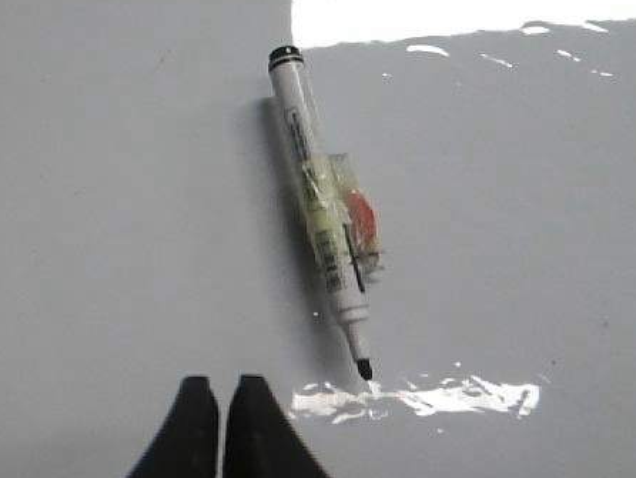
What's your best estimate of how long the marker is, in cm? close to 13.7 centimetres
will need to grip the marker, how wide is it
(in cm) That'd be about 1.6 centimetres.
